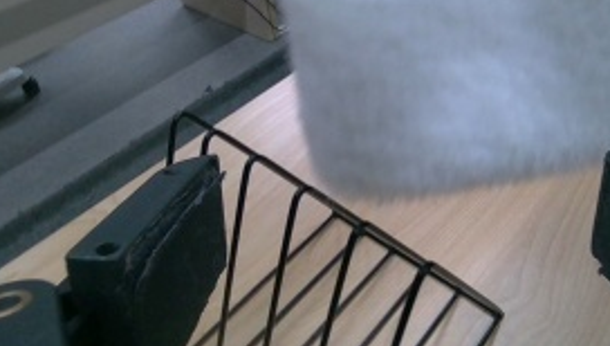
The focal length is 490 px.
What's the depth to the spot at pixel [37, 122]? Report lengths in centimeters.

Looks like 163.6 centimeters.

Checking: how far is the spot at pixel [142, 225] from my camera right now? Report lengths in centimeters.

Depth: 7.4 centimeters.

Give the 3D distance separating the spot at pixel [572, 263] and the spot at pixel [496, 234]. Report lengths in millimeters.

About 60 millimeters.

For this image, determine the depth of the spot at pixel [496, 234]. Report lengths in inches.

Somewhere near 15.0 inches.

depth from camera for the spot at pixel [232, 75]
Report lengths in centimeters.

166.3 centimeters from the camera.

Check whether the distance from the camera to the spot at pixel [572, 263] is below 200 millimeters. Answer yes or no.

No.

